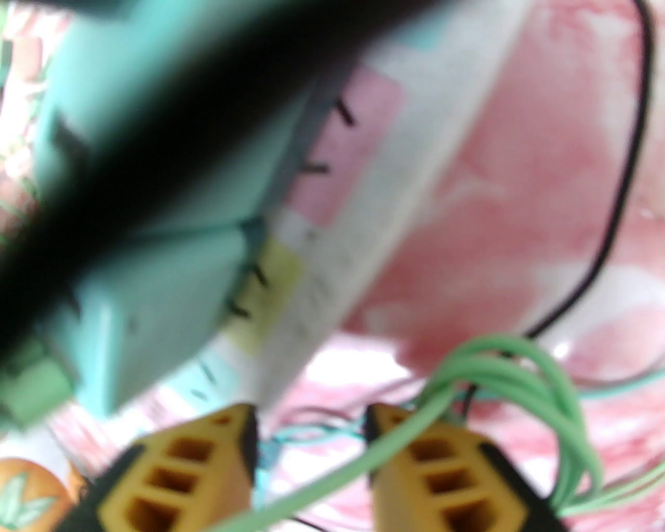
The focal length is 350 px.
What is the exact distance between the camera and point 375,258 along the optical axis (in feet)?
0.231

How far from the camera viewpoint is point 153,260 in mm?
47

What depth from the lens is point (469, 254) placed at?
0.089m

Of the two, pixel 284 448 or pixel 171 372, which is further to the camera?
pixel 284 448

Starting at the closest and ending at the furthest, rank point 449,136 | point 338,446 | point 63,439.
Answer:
point 449,136, point 338,446, point 63,439

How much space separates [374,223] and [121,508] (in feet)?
0.242

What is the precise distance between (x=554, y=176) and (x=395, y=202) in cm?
5.1

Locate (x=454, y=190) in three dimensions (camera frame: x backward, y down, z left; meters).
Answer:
(-0.087, -0.017, -0.039)

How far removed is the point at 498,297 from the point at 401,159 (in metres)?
0.054

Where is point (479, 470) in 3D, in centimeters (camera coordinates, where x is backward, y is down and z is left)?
(-5.0, 4.3, -3.3)

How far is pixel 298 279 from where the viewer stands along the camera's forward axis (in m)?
0.079

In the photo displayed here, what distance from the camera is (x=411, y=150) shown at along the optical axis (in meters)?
0.062

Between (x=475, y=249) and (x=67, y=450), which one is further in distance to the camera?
(x=67, y=450)

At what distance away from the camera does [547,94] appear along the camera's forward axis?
0.068m

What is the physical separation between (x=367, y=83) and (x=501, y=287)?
0.215 feet

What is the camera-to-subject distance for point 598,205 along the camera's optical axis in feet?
0.225

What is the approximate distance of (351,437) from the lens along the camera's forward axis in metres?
0.121
